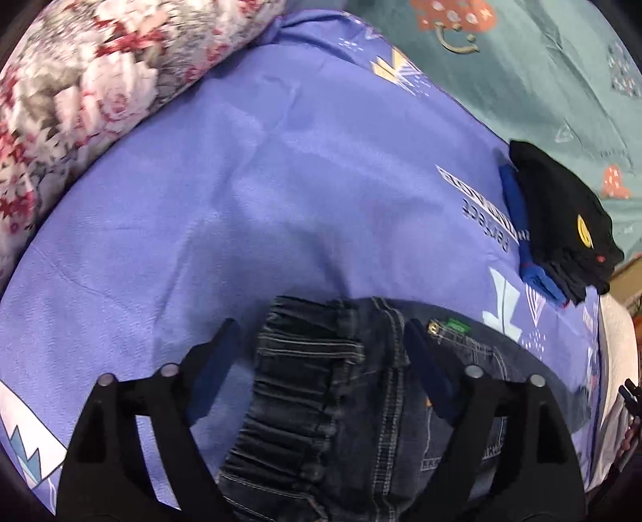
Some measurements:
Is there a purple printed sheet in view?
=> Yep
